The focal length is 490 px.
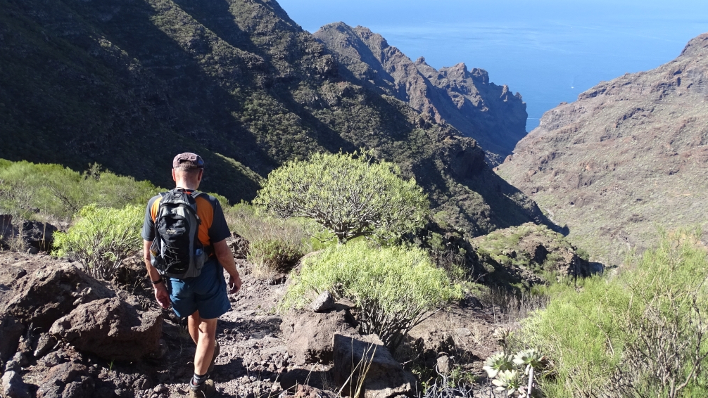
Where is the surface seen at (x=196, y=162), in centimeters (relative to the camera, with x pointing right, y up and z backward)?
(-106, 24, -328)

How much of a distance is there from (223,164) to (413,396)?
2545 centimetres

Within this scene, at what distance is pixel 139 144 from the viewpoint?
27.2 metres

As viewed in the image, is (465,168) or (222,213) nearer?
(222,213)

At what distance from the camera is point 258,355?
3942mm

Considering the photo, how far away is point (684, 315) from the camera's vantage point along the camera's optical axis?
324cm

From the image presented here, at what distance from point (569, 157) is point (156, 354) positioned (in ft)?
254

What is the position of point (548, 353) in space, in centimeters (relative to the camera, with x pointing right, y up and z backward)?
(157, -125, -401)

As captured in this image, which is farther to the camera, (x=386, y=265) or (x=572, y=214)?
(x=572, y=214)

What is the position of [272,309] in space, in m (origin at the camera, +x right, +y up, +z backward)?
(-0.88, -1.20, -5.32)

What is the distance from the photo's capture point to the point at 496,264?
17.3 metres

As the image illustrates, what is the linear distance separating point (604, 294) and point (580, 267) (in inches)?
845

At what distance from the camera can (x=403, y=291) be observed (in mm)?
4351

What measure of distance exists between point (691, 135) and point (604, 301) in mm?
71814

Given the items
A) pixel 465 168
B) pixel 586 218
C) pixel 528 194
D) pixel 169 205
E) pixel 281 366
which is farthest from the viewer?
pixel 528 194

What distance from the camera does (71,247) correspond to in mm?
4825

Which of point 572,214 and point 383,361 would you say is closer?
point 383,361

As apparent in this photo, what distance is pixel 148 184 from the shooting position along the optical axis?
596 inches

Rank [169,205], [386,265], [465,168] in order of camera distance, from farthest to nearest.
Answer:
[465,168], [386,265], [169,205]

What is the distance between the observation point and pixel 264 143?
34.9 m

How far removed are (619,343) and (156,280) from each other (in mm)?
3200

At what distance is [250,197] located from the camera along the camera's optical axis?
25.5 m

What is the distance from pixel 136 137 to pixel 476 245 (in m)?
19.5
